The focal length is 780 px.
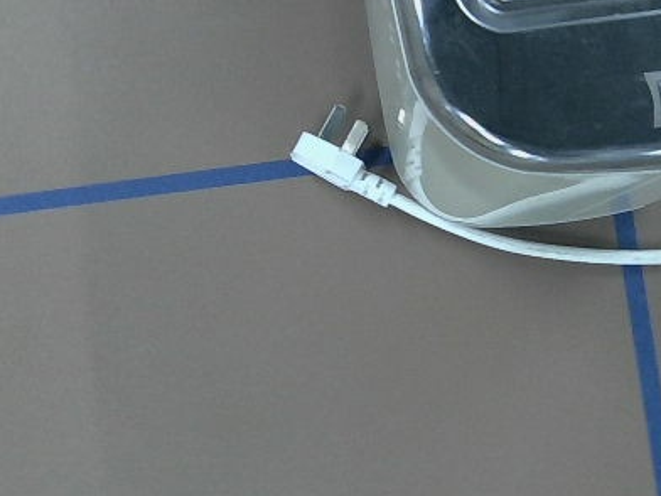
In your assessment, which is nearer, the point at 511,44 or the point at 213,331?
the point at 511,44

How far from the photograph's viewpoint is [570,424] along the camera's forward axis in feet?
1.289

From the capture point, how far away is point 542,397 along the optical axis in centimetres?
39.5

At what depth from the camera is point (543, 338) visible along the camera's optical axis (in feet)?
1.303

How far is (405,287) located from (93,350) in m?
0.164

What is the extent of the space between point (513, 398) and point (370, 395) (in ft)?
0.237

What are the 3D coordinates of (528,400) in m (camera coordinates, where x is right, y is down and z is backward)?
(0.100, 0.077, -0.395)

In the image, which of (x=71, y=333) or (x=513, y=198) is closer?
(x=513, y=198)

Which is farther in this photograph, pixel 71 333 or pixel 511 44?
pixel 71 333

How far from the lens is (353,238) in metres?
0.407

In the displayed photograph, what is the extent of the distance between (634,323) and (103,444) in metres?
0.277

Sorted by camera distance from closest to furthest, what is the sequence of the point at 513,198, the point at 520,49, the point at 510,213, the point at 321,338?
the point at 520,49
the point at 513,198
the point at 510,213
the point at 321,338

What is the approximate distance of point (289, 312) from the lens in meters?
0.405

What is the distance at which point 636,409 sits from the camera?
39.2 centimetres

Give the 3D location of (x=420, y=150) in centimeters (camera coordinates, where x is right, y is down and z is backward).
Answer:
(3.4, -3.7, -29.6)

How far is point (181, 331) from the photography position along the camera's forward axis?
407mm

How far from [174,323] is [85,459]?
3.21 inches

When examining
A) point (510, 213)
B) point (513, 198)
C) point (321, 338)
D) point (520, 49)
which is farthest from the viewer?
point (321, 338)

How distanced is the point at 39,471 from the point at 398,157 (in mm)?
241

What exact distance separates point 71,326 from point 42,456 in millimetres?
67

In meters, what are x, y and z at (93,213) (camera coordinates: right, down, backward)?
(-0.125, -0.018, -0.415)

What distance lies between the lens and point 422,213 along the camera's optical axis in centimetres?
39.0

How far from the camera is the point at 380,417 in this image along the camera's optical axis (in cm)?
39.8
